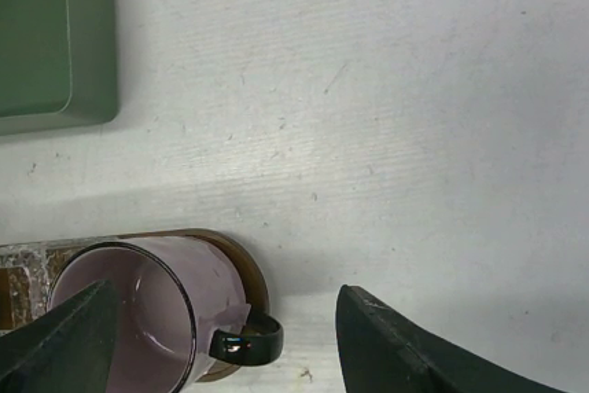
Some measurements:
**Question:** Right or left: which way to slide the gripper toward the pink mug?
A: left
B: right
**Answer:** A

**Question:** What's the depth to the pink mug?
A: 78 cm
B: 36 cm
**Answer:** B

